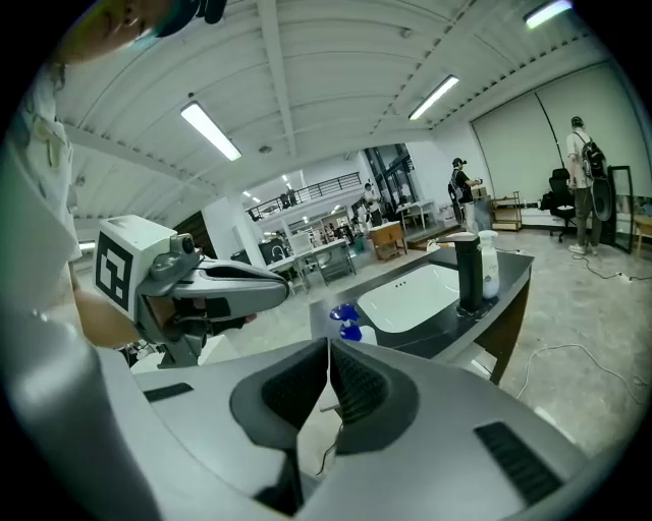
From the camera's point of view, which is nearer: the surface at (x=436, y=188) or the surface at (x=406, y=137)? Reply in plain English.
The surface at (x=406, y=137) is nearer the lens.
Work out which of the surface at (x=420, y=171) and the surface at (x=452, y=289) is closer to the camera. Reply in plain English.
That would be the surface at (x=452, y=289).
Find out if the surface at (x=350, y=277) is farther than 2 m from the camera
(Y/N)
Y
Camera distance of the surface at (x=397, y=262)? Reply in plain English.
Estimated at 3.07 m.
